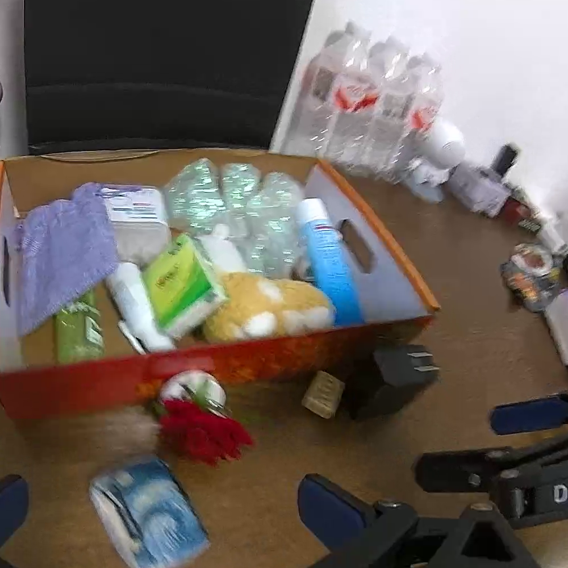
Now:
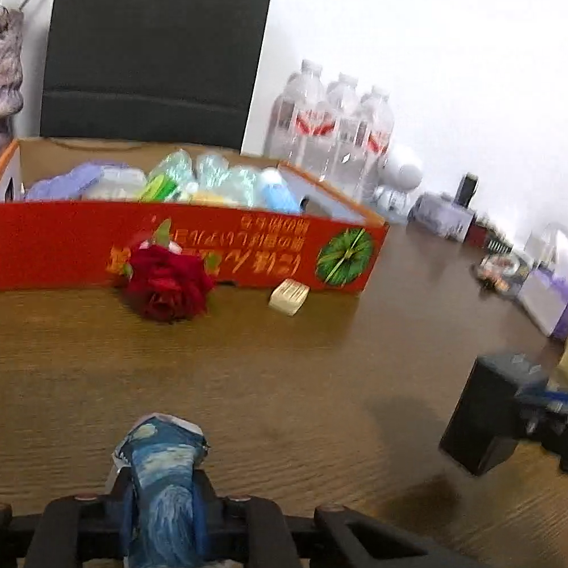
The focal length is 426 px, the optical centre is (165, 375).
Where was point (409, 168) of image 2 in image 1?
[452, 146]
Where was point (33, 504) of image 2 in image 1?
out of view
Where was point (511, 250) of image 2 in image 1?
[542, 228]
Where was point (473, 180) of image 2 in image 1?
[514, 152]
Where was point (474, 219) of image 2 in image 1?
[510, 195]
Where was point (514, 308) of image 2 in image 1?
[540, 322]
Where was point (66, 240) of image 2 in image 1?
[90, 387]
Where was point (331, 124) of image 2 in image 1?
[373, 97]
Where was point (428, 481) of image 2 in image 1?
out of view
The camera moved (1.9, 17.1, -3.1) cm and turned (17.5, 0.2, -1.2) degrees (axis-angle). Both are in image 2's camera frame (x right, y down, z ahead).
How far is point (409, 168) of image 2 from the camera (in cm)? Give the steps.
In image 1: (452, 146)
Lens distortion: too large to triangulate
Estimated depth ≈ 56.5 cm
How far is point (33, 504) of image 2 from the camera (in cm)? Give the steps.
In image 1: out of view, so can't triangulate
Estimated depth ≈ 16.8 cm
